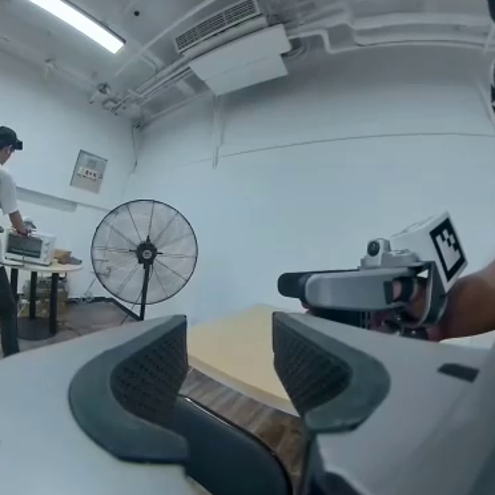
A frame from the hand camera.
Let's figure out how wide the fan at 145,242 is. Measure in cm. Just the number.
79
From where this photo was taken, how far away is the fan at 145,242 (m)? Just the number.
1.44
